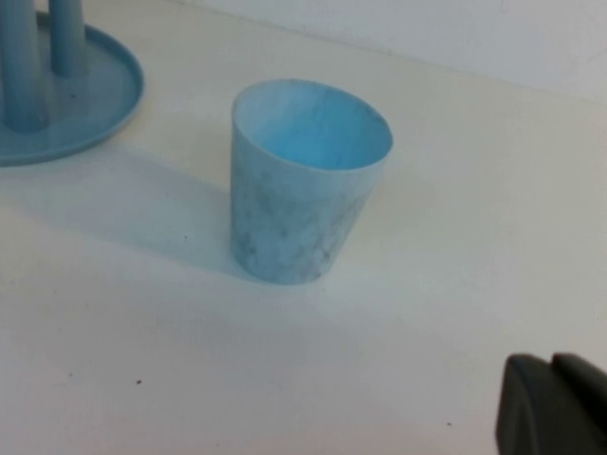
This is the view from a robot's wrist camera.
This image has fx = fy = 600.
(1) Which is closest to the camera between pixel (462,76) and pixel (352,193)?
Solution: pixel (352,193)
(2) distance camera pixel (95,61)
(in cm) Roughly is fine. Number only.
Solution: 44
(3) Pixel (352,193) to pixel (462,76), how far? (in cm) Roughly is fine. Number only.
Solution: 35
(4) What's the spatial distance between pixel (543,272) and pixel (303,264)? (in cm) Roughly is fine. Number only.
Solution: 16
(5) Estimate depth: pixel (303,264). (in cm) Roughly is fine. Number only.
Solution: 31
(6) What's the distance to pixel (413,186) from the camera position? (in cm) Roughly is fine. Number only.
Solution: 42
